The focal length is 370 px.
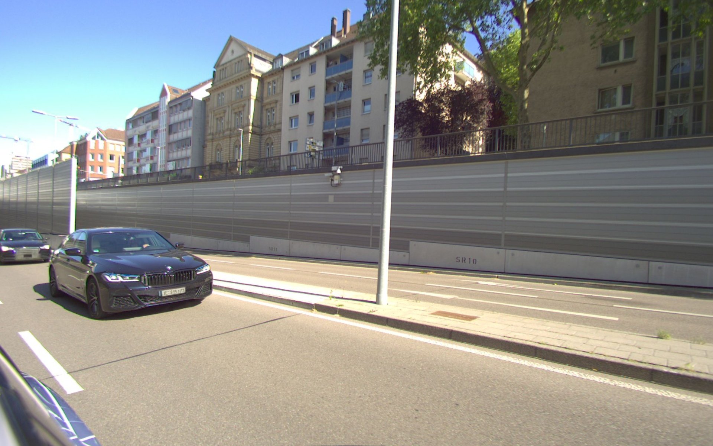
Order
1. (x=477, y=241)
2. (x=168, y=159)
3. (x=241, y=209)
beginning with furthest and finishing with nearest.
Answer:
1. (x=168, y=159)
2. (x=241, y=209)
3. (x=477, y=241)

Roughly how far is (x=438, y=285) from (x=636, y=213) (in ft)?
20.1

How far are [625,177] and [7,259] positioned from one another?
2264cm

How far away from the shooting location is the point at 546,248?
1231 centimetres

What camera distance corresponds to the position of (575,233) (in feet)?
38.6

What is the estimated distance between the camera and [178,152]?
2395 inches

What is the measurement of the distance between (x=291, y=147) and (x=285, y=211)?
27.0 metres

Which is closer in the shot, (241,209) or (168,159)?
(241,209)

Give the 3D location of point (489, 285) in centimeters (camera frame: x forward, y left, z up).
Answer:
(1074, -400, -179)

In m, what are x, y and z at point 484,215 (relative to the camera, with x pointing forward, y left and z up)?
(13.67, -4.93, 0.22)

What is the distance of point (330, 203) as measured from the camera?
746 inches

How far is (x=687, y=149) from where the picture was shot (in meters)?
10.0

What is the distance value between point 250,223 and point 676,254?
20385 millimetres

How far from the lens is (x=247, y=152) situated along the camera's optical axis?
4741 centimetres

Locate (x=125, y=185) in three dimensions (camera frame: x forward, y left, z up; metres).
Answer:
(39.84, 24.23, 3.78)

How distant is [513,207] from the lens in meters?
13.0

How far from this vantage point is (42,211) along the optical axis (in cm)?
2535

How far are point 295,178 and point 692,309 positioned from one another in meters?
17.2

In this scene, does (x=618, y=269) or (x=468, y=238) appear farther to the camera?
(x=468, y=238)

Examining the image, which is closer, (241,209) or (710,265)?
(710,265)

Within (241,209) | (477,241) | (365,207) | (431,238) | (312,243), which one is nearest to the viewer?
(477,241)

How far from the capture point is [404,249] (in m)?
15.9

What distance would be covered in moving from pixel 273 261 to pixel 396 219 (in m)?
7.95
